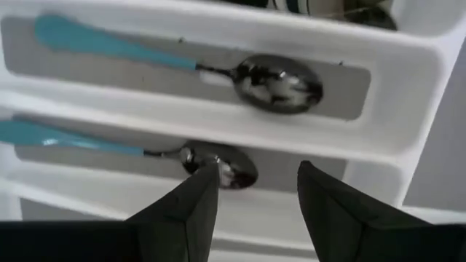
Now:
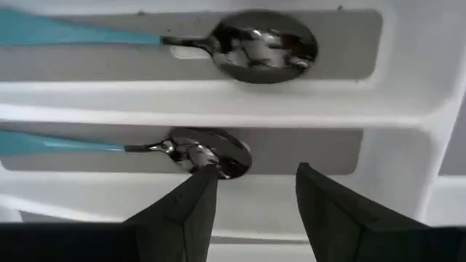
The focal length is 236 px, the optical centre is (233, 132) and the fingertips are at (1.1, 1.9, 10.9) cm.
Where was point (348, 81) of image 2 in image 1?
[340, 120]
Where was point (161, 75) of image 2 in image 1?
[187, 94]
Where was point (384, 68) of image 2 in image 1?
[369, 114]
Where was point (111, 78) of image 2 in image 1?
[142, 90]
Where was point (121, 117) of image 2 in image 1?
[144, 123]
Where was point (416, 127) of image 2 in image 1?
[389, 164]
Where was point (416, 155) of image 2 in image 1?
[387, 186]
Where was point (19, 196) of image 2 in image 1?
[25, 183]
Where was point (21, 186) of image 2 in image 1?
[29, 176]
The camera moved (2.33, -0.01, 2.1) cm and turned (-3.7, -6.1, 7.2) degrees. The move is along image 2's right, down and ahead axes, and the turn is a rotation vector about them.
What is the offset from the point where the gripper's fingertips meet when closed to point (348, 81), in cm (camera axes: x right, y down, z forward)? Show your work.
In image 1: (340, 120)
Lens distortion: small
With the camera's turn undone = (340, 120) rotated by (3.7, 6.1, -7.2) degrees = (369, 88)
Disparity in x = 369 - 348 = 21 px
Pixels from centre = 369 - 233 = 136 px
Depth = (focal length * move right - pixels from centre * move ahead) / disparity = (236 * 2.33 - 136 * 2.1) / 21 = (549.88 - 285.6) / 21 = 264.28 / 21 = 12.6 cm
Right of the camera = (x - centre x) * depth / focal length = (348 - 233) * 12.6 / 236 = 6.1 cm
Down from the camera = (y - centre y) * depth / focal length = (81 - 132) * 12.6 / 236 = -2.7 cm
From the fingertips = (right, down, depth) - fingertips = (6.1, -2.7, 12.6) - (1.1, 1.9, 10.9) = (5.0, -4.6, 1.7) cm
Between the fingers? no
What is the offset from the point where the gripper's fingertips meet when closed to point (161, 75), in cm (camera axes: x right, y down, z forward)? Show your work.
In image 1: (187, 94)
Lens distortion: small
With the camera's turn undone = (187, 94) rotated by (3.7, 6.1, -7.2) degrees = (207, 83)
Disparity in x = 207 - 161 = 46 px
Pixels from centre = 207 - 233 = -26 px
Depth = (focal length * move right - pixels from centre * move ahead) / disparity = (236 * 2.33 - (-26) * 2.1) / 46 = (549.88 - (-54.6)) / 46 = 604.48 / 46 = 13.1 cm
Right of the camera = (x - centre x) * depth / focal length = (161 - 233) * 13.1 / 236 = -4.0 cm
Down from the camera = (y - centre y) * depth / focal length = (75 - 132) * 13.1 / 236 = -3.2 cm
From the fingertips = (right, down, depth) - fingertips = (-4.0, -3.2, 13.1) - (1.1, 1.9, 10.9) = (-5.1, -5.1, 2.2) cm
Between the fingers? no
